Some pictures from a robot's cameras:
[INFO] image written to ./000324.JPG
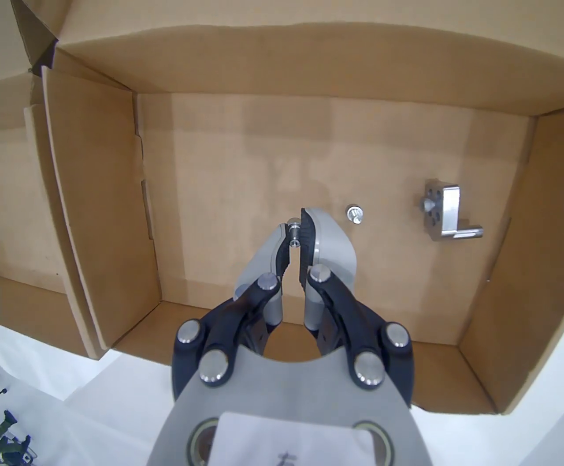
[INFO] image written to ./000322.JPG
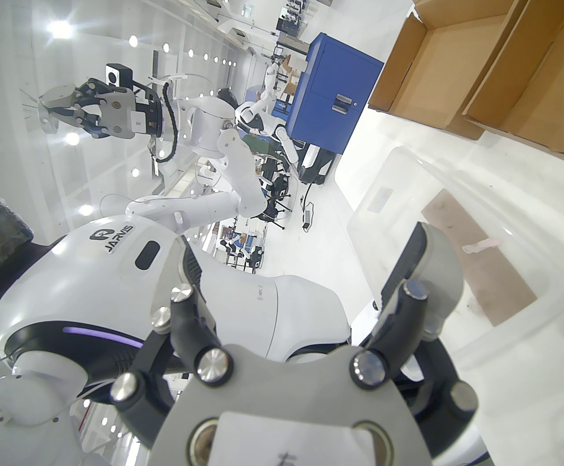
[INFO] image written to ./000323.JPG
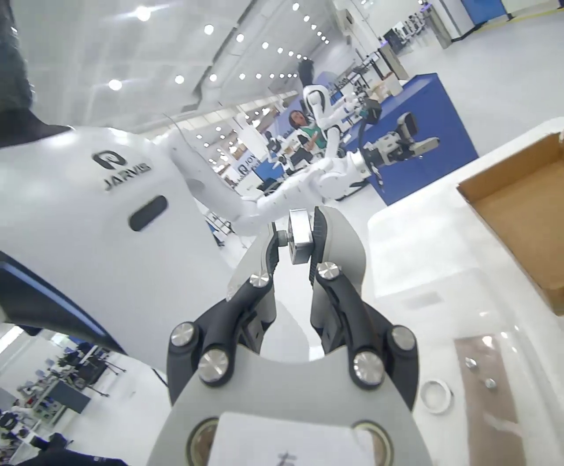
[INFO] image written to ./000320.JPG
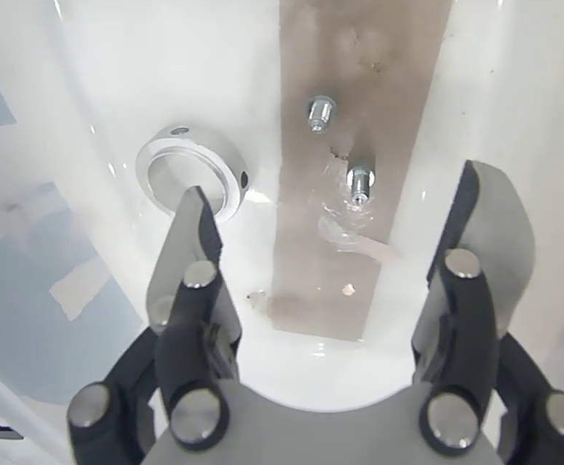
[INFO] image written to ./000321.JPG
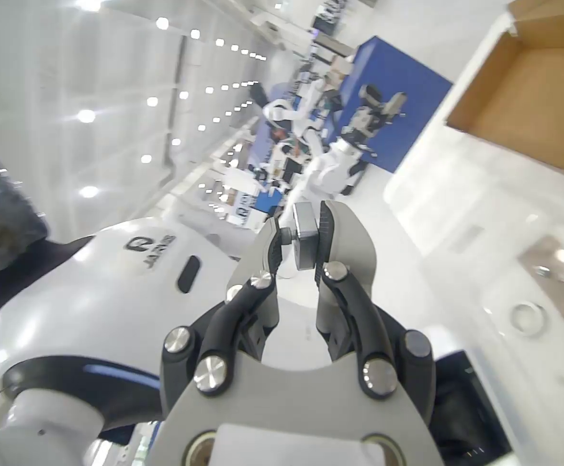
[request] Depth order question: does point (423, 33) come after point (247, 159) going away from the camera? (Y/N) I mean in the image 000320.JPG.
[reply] N.
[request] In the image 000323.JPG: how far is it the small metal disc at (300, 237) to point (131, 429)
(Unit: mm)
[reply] Roughly 3406mm.
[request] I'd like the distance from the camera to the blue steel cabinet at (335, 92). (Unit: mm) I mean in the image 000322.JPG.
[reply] Roughly 1311mm.
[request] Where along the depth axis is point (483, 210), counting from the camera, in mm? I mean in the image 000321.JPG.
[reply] Roughly 411mm.
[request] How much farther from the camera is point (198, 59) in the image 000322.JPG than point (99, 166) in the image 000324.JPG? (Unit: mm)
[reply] 4985mm.
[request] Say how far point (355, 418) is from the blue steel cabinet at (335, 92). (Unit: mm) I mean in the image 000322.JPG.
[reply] Roughly 1557mm.
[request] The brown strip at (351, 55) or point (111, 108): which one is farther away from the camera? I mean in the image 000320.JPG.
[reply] Point (111, 108).
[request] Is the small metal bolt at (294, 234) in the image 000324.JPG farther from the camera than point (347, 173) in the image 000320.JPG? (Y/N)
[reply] N.
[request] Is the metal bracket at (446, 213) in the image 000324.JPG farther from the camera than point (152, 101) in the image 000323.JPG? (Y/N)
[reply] N.
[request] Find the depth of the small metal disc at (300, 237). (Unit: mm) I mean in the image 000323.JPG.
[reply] Roughly 120mm.
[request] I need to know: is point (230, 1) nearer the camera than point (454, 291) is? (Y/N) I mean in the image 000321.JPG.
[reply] N.
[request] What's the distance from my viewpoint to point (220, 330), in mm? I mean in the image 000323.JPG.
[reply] Roughly 68mm.
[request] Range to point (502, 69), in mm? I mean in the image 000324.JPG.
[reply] Roughly 94mm.
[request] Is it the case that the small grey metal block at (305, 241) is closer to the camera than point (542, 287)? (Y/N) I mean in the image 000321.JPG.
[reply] Y.
